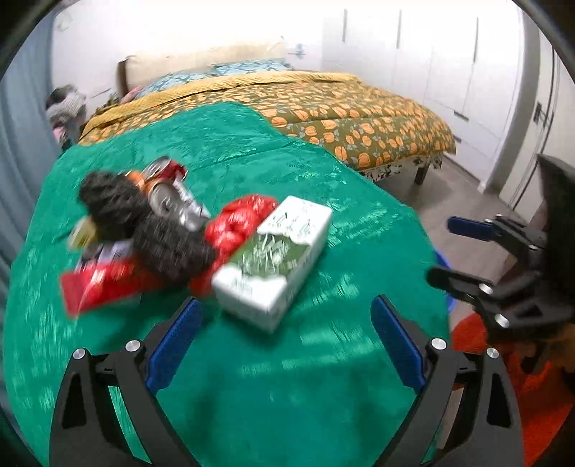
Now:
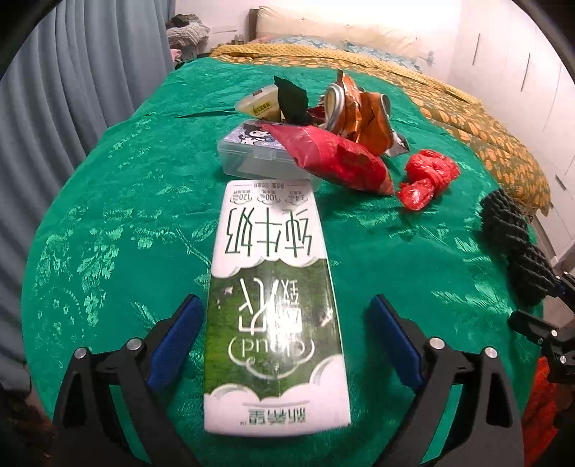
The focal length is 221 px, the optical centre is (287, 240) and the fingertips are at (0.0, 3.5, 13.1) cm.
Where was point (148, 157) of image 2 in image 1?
[41, 298]
